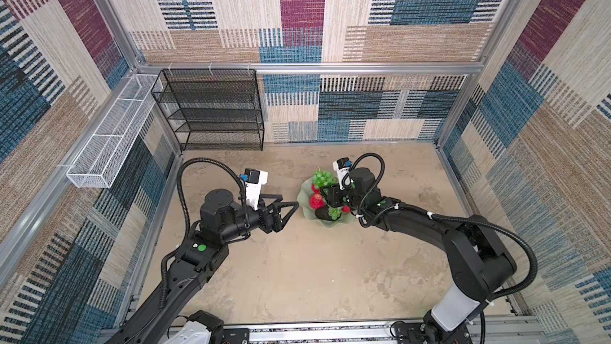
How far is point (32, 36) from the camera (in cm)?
58.7
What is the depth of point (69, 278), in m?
0.678
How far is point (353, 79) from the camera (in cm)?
103.4
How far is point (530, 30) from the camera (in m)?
0.774
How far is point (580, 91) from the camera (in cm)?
63.8
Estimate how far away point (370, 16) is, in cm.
84.9
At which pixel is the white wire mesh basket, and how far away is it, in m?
(97, 164), 0.715 m
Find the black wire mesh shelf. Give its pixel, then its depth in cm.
(202, 109), 112.5 cm
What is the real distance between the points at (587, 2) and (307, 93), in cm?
77.8
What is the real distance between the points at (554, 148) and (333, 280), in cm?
70.1
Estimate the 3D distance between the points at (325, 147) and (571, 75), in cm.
81.2
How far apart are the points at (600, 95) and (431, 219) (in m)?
0.468
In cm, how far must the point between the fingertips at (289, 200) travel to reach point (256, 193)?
11.1
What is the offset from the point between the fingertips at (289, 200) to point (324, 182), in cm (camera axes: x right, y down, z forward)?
10.9, -3.8, 18.3
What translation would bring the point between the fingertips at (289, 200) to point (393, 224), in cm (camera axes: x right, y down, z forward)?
25.0, 5.0, -6.1
